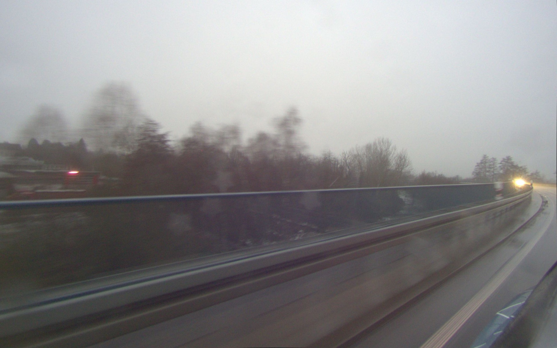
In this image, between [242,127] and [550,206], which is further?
[242,127]

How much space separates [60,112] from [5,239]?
62.8ft

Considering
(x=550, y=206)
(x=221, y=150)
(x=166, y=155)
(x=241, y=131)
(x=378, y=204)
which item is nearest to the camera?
(x=378, y=204)

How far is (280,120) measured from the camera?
2406 cm

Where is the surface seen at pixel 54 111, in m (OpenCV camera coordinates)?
(-20.12, -5.24, 26.36)

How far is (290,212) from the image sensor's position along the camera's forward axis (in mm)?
24963

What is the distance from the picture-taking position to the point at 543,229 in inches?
328

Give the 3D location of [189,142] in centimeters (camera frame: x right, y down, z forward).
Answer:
(-981, -313, 3301)

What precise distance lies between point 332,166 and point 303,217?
202 inches

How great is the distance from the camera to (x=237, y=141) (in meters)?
27.0

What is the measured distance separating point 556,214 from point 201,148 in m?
27.9

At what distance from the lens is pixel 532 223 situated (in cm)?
900

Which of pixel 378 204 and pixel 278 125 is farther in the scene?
pixel 278 125

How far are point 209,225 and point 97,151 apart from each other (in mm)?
10715

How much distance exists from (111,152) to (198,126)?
14476mm

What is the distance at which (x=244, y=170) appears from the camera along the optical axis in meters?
24.8

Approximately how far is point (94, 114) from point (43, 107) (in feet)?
29.8

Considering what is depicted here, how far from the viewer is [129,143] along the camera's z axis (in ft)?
80.9

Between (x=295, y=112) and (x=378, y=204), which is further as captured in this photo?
(x=295, y=112)

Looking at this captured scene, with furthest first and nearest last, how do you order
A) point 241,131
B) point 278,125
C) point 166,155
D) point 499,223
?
1. point 166,155
2. point 241,131
3. point 278,125
4. point 499,223

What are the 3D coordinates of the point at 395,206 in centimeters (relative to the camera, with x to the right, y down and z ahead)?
(283, 81, 674)

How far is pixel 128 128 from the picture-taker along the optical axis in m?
23.6

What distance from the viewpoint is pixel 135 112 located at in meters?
23.9
